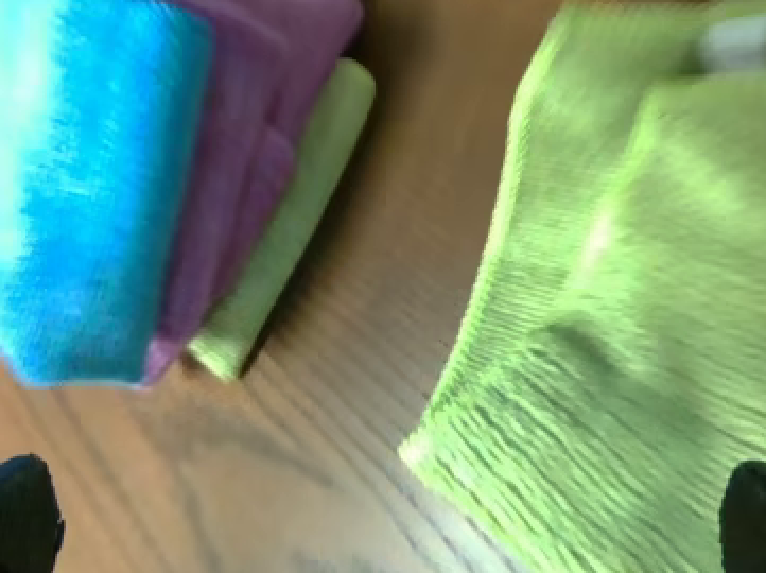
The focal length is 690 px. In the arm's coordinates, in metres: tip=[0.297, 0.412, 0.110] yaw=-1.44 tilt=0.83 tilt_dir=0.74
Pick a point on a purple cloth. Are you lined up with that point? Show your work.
Purple cloth: pixel (281, 7)
Going straight down, the gripper lands at: (563, 475)
Offset right in the picture ≈ -0.102 m
Offset up in the picture ≈ 0.164 m
Picture right, in the arm's axes = (cos(yaw), sin(yaw)) = (cos(-1.44), sin(-1.44)) = (0.130, -0.991)
Picture up, in the arm's axes = (-sin(yaw), cos(yaw)) = (0.991, 0.130)
Move = offset right * picture right + offset up * picture up = -0.102 * (0.130, -0.991) + 0.164 * (0.991, 0.130) = (0.149, 0.122) m
New position = tip + move = (0.297, 0.412) + (0.149, 0.122) = (0.446, 0.534) m
Length of the move = sqrt(0.149^2 + 0.122^2) = 0.193 m
Lined up (within 0.02 m)? 0.193 >= 0.02, so no
